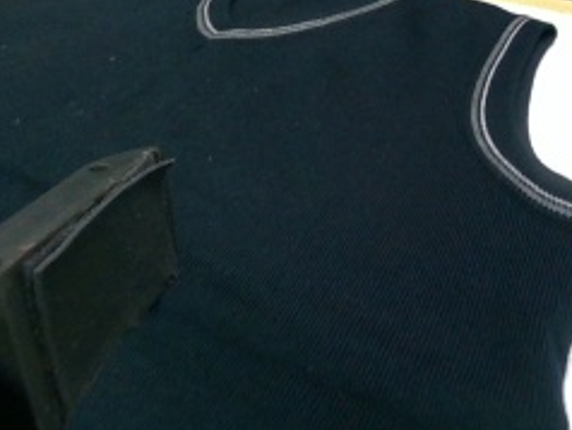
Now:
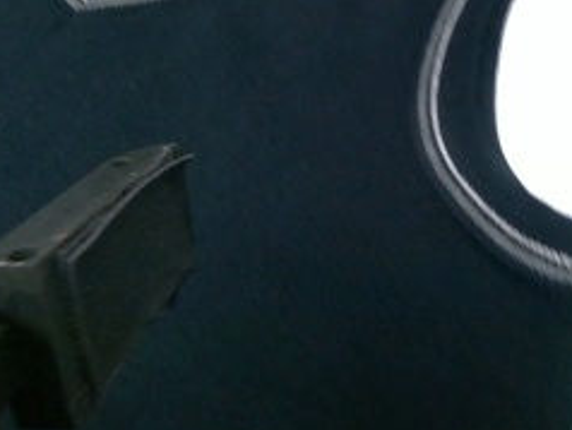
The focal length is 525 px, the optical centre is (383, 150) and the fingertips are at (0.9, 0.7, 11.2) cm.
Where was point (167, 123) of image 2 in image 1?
[284, 115]
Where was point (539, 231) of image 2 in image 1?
[559, 191]
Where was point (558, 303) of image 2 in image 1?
out of view
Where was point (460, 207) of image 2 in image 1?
[503, 176]
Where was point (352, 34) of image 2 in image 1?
[418, 69]
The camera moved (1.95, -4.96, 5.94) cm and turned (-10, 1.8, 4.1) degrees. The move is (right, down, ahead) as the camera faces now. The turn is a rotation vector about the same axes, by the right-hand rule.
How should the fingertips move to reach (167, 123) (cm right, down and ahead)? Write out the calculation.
In image 1: (284, 115)
Lens distortion: small
With the camera's turn undone = (284, 115) rotated by (10, -1.8, -4.1) degrees = (258, 29)
Shift in y = 29 - 123 = -94 px
Pixels from centre = 29 - 150 = -121 px
Depth = (focal length * move down - pixels from centre * move ahead) / shift = (525 * (-4.96) - (-121) * 5.94) / (-94) = (-2604 - (-718.74)) / (-94) = -1885.26 / (-94) = 20.1 cm
Right of the camera = (x - centre x) * depth / focal length = (167 - 383) * 20.1 / 525 = -8.3 cm
Down from the camera = (y - centre y) * depth / focal length = (123 - 150) * 20.1 / 525 = -1.0 cm
From the fingertips = (right, down, depth) - fingertips = (-8.3, -1.0, 20.1) - (0.9, 0.7, 11.2) = (-9.2, -1.7, 8.9) cm
If I closed now, would that point be between the fingertips? no
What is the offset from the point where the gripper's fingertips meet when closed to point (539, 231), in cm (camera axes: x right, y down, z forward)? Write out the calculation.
In image 1: (559, 191)
Lens distortion: small
With the camera's turn undone = (559, 191) rotated by (10, -1.8, -4.1) degrees = (541, 87)
Shift in y = 87 - 231 = -144 px
Pixels from centre = 87 - 150 = -63 px
Depth = (focal length * move down - pixels from centre * move ahead) / shift = (525 * (-4.96) - (-63) * 5.94) / (-144) = (-2604 - (-374.22)) / (-144) = -2229.78 / (-144) = 15.5 cm
Right of the camera = (x - centre x) * depth / focal length = (539 - 383) * 15.5 / 525 = 4.6 cm
Down from the camera = (y - centre y) * depth / focal length = (231 - 150) * 15.5 / 525 = 2.4 cm
From the fingertips = (right, down, depth) - fingertips = (4.6, 2.4, 15.5) - (0.9, 0.7, 11.2) = (3.7, 1.7, 4.3) cm
If I closed now, would that point be between the fingertips? no
